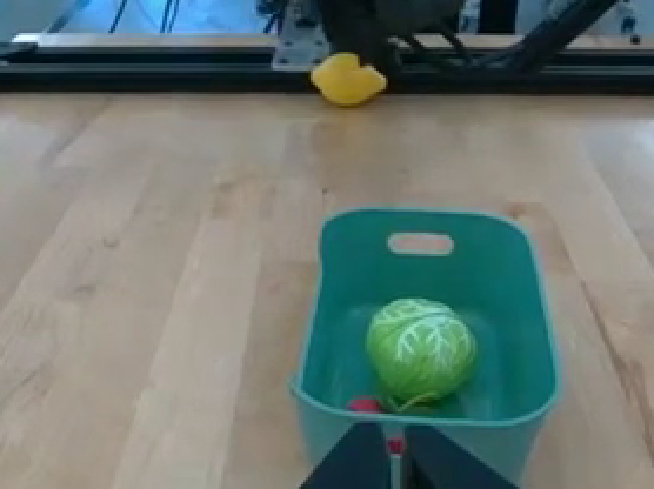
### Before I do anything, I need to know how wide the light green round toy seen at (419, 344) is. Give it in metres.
0.046m

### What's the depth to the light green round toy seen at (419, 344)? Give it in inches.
13.0in

